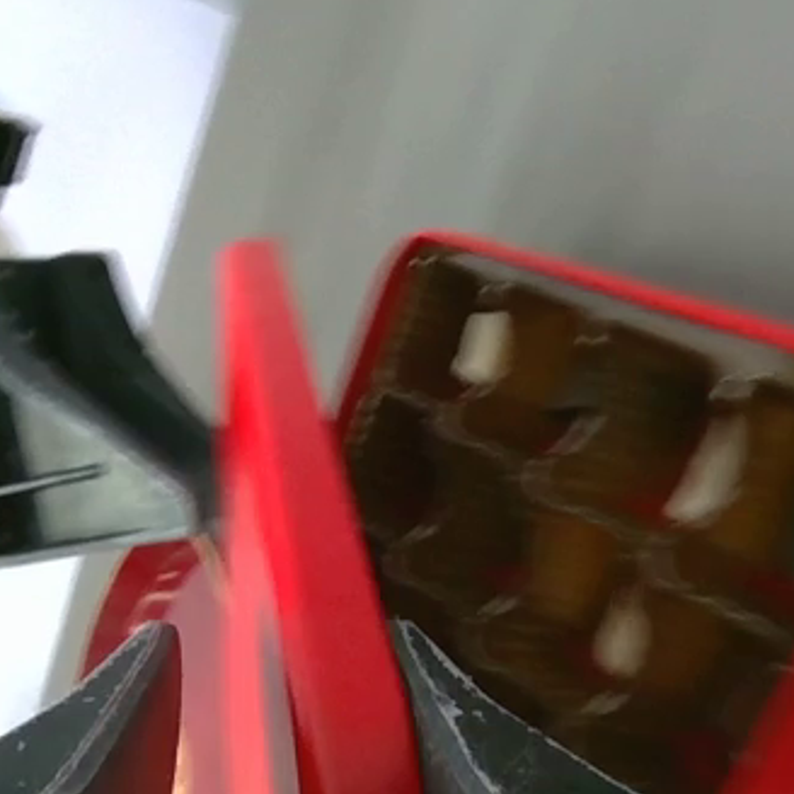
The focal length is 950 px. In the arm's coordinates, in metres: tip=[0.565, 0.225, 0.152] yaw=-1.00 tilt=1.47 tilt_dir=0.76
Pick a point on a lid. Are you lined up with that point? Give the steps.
Lid: pixel (279, 601)
Going straight down, the gripper lands at: (770, 734)
Gap right in the image ~ 0.016 m, after correcting for the viewing angle (in raw pixels, the point is left of the landing spot)
Gap up in the image ~ -0.001 m
Image right, in the arm's axes = (cos(yaw), sin(yaw)) = (cos(-1.00), sin(-1.00)) = (0.540, -0.841)
Image up, in the arm's axes = (-sin(yaw), cos(yaw)) = (0.841, 0.540)
Move = gap right * image right + gap up * image up = 0.016 * (0.540, -0.841) + (-0.001) * (0.841, 0.540) = (0.008, -0.014) m
Target = tip + move = (0.565, 0.225) + (0.008, -0.014) = (0.573, 0.211) m
Length of the move = sqrt(0.008**2 + (-0.014)**2) = 0.016 m
Lined up (within 0.02 m)? 0.016 < 0.02, so yes
